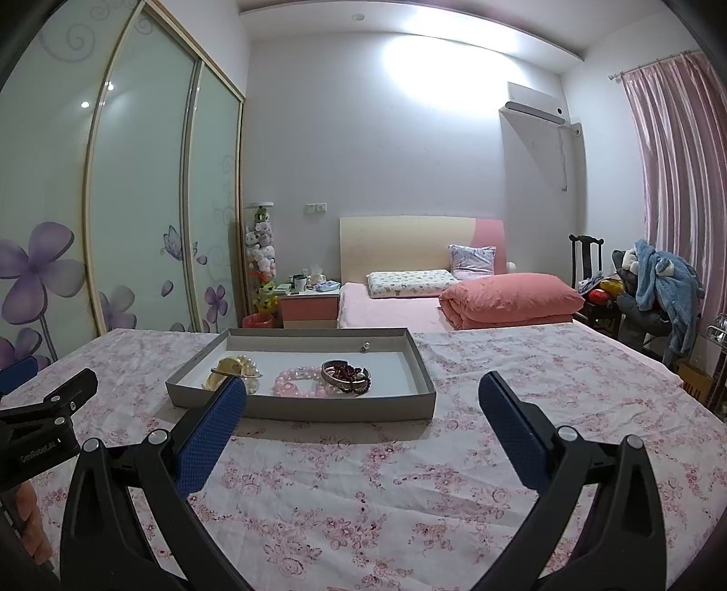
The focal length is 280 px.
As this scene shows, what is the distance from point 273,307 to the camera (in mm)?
2189

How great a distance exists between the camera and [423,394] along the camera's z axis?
276mm

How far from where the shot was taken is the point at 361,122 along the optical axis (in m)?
2.128

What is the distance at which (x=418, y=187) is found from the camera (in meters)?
2.268

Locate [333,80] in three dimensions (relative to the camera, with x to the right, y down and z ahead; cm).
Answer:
(-27.4, -197.6, 202.1)

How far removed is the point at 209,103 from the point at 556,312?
8.352 ft

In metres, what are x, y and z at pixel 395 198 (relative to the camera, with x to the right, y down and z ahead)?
(0.280, -0.821, 2.285)

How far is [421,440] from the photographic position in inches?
9.88

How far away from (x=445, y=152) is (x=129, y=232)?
7.947ft

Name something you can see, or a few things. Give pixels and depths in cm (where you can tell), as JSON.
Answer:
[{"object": "shallow grey tray", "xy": [300, 406], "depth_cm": 27.6}, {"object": "pink bead bracelet", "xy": [298, 382]}, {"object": "small ring", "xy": [365, 348]}, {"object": "floral cloth", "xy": [386, 478], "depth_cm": 20.5}]

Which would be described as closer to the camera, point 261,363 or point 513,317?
point 261,363

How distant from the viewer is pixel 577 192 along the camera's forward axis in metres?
2.292

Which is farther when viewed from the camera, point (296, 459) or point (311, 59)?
point (311, 59)

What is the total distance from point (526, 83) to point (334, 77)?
2.075 meters

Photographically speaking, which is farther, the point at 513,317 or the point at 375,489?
the point at 513,317

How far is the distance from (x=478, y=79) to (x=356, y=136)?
57.51 inches

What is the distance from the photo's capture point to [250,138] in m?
2.110

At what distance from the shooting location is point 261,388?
34.7 centimetres
